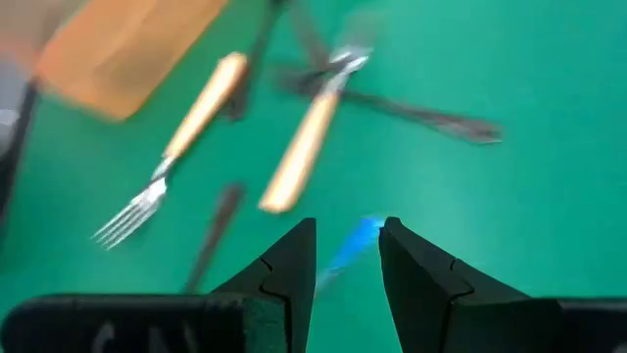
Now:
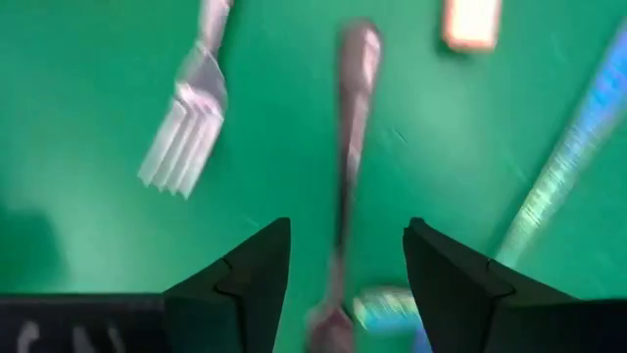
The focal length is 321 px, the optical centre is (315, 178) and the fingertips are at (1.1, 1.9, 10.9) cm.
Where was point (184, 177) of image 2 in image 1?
[118, 242]
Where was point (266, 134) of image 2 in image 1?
[169, 231]
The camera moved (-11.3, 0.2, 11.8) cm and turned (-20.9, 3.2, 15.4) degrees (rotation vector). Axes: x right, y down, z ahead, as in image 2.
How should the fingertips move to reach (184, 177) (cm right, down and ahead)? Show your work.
In image 1: (118, 242)
Lens distortion: small
Corrected for the turn = (118, 242) rotated by (20.9, -3.2, -15.4) degrees = (109, 178)
Parallax in x = 109 - 184 = -75 px
Pixels from centre = 109 - 315 = -206 px
Depth = (focal length * move right - pixels from centre * move ahead) / parallax = (321 * (-11.3) - (-206) * 11.8) / (-75) = (-3627.3 - (-2430.8)) / (-75) = -1196.5 / (-75) = 16.0 cm
Right of the camera = (x - centre x) * depth / focal length = (184 - 315) * 16.0 / 321 = -6.5 cm
Down from the camera = (y - centre y) * depth / focal length = (177 - 178) * 16.0 / 321 = 0.0 cm
From the fingertips = (right, down, depth) - fingertips = (-6.5, 0.0, 16.0) - (1.1, 1.9, 10.9) = (-7.6, -1.9, 5.1) cm
Between the fingers? no
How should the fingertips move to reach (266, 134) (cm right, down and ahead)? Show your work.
In image 1: (169, 231)
Lens distortion: small
Corrected for the turn = (169, 231) rotated by (20.9, -3.2, -15.4) degrees = (153, 154)
Parallax in x = 153 - 266 = -113 px
Pixels from centre = 153 - 315 = -162 px
Depth = (focal length * move right - pixels from centre * move ahead) / parallax = (321 * (-11.3) - (-162) * 11.8) / (-113) = (-3627.3 - (-1911.6)) / (-113) = -1715.7 / (-113) = 15.2 cm
Right of the camera = (x - centre x) * depth / focal length = (266 - 315) * 15.2 / 321 = -2.3 cm
Down from the camera = (y - centre y) * depth / focal length = (134 - 178) * 15.2 / 321 = -2.1 cm
From the fingertips = (right, down, depth) - fingertips = (-2.3, -2.1, 15.2) - (1.1, 1.9, 10.9) = (-3.4, -4.0, 4.3) cm
Between the fingers? no
